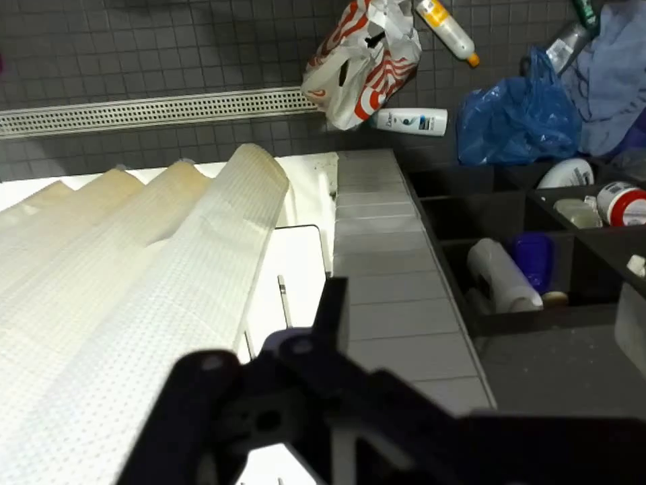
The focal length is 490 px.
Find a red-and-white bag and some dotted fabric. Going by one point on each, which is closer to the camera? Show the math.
Red-and-white bag: at (356, 73), depth ≈ 100.1 cm
Dotted fabric: at (176, 315), depth ≈ 56.2 cm
Depths: 56.2 < 100.1
Closer: dotted fabric
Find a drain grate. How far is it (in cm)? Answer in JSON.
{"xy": [116, 115], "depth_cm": 132.0}
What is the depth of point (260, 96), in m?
1.333
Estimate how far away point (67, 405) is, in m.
0.432
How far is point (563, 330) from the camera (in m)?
0.555
